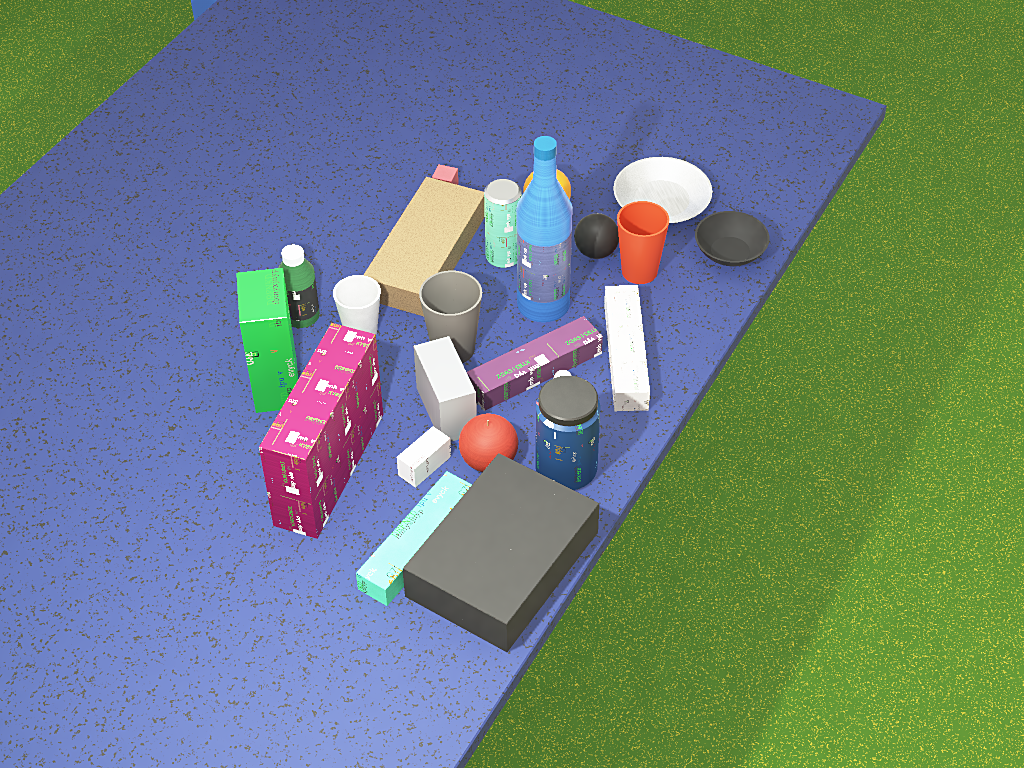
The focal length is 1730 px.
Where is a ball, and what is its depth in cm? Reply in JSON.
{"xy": [596, 236], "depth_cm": 249.8}
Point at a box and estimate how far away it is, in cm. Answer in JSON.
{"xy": [501, 551], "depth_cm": 212.1}
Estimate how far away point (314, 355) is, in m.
2.204
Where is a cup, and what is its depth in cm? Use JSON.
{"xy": [641, 240], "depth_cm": 243.3}
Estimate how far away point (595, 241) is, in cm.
250.0
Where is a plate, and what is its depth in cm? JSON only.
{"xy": [665, 186], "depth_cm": 264.5}
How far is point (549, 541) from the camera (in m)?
2.131
